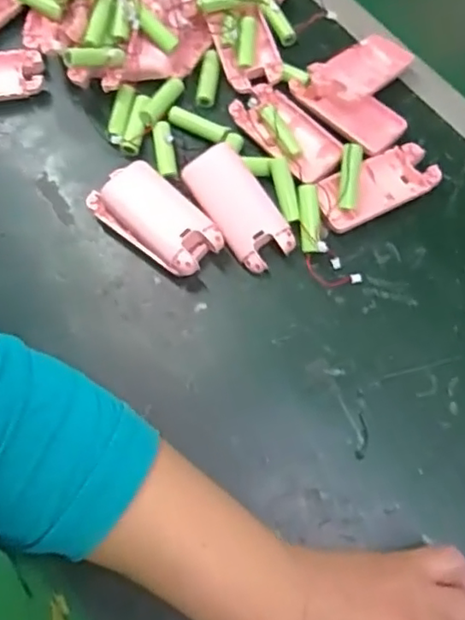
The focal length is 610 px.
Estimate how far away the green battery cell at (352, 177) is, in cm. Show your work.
Endpoints: (354, 143), (346, 211)
Physical span ≈ 5.1 cm
Span in the image = √((354 − 346)² + (211 − 143)²) = 68 px
Distance from the camera = focal length × physical span / span in the image = 610 × 5.1 / 68 = 45.8 cm
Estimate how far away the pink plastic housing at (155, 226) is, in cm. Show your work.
Endpoints: (108, 178), (201, 260)
Physical span ≈ 9.1 cm
Span in the image = √((201 − 108)² + (260 − 178)²) = 124 px
Distance from the camera = focal length × physical span / span in the image = 610 × 9.1 / 124 = 44.8 cm
